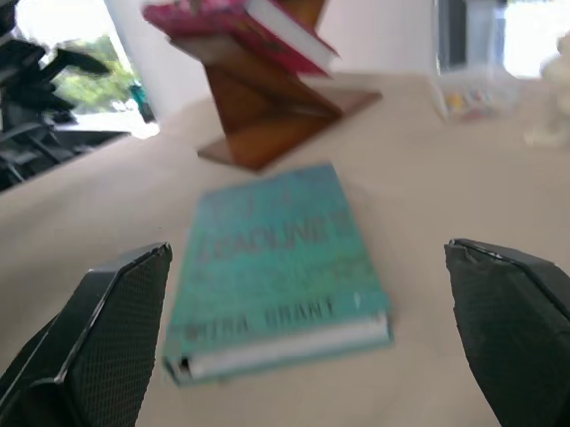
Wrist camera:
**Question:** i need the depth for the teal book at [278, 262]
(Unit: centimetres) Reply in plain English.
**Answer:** Along the camera's viewing axis, the teal book at [278, 262] is 32.7 cm out.

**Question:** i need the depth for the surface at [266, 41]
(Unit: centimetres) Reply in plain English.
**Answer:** Along the camera's viewing axis, the surface at [266, 41] is 45.3 cm out.

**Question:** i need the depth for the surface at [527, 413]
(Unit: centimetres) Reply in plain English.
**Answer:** Along the camera's viewing axis, the surface at [527, 413] is 7.0 cm out.

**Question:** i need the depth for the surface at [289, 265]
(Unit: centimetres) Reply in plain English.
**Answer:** Along the camera's viewing axis, the surface at [289, 265] is 32.1 cm out.

